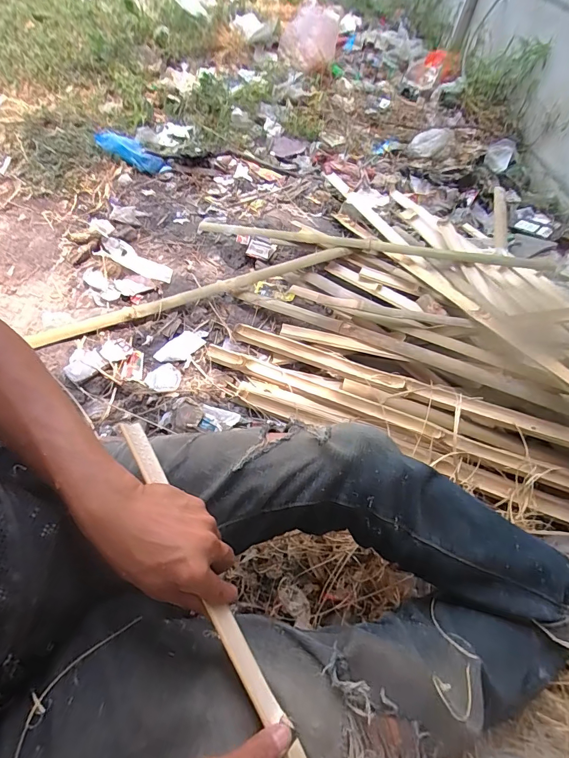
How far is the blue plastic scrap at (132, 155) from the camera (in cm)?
123.3
